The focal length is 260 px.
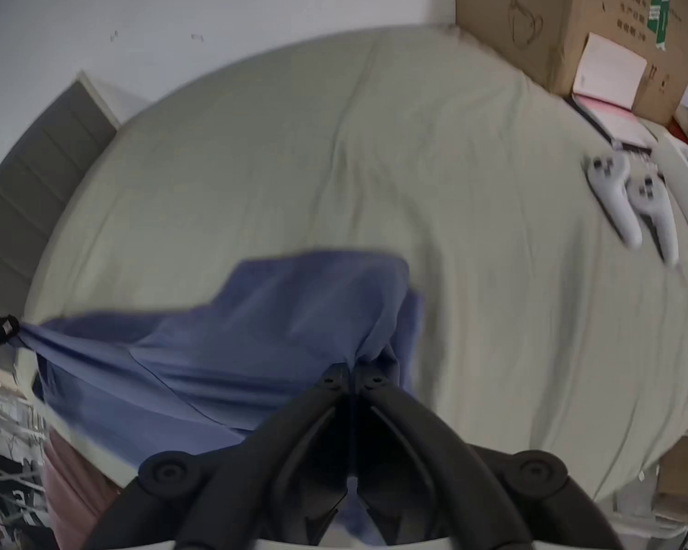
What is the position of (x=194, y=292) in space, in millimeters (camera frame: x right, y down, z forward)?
(-165, 21, 259)

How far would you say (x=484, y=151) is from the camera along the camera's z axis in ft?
0.878

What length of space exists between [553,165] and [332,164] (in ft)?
0.941

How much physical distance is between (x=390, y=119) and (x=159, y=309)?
0.392m

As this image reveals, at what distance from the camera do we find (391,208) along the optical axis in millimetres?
254

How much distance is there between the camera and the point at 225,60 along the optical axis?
0.691 m

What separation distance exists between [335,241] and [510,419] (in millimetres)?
217

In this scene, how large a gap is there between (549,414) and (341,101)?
0.491 meters

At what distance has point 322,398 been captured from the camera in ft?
0.269

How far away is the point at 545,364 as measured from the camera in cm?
16.3

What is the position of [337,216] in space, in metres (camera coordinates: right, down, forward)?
(-0.007, -0.060, 0.262)

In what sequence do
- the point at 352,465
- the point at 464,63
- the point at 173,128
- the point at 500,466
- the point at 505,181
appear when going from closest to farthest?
1. the point at 500,466
2. the point at 352,465
3. the point at 505,181
4. the point at 464,63
5. the point at 173,128

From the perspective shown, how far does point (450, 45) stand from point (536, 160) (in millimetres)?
478

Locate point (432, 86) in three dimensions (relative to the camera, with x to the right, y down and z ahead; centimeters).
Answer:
(15.1, -32.2, 35.4)

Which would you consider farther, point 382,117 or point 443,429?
point 382,117

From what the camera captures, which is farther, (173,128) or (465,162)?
(173,128)

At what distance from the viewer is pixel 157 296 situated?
27.0 cm

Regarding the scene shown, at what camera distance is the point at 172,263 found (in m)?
0.287

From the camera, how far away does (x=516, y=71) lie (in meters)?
0.361

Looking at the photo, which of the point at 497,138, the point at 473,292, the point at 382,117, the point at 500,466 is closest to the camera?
the point at 500,466

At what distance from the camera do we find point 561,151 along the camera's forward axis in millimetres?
249

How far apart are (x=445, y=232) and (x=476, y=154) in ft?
0.421

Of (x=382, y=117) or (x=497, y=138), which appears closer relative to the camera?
(x=497, y=138)
